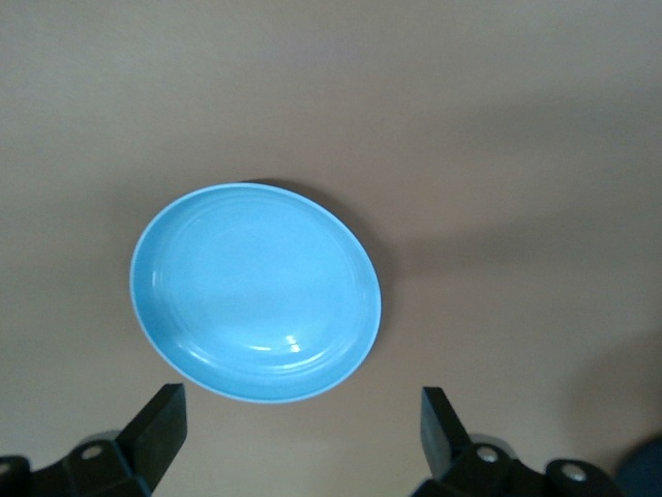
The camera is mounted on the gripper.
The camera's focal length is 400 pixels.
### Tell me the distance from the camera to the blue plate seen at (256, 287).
33.0 cm

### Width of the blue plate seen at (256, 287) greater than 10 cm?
yes

